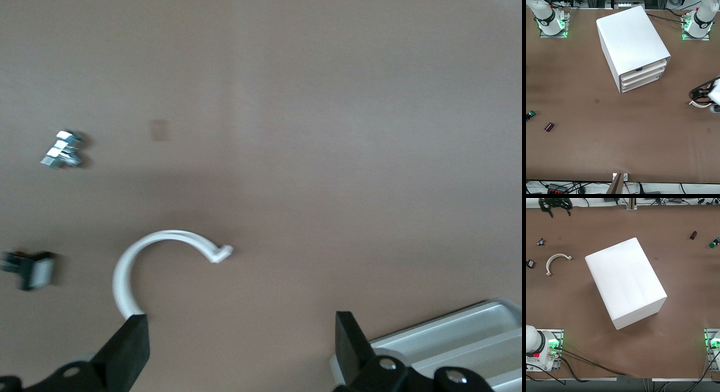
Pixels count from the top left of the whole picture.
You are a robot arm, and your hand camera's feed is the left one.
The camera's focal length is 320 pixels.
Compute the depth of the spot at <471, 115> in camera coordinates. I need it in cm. 44.7 cm.
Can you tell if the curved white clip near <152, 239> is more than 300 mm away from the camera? Yes.
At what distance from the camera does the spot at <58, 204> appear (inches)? 17.8 in.
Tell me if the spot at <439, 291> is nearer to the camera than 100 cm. Yes.
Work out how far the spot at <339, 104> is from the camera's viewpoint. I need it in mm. 441 mm.
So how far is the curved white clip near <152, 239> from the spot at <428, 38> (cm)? 47.5 cm.
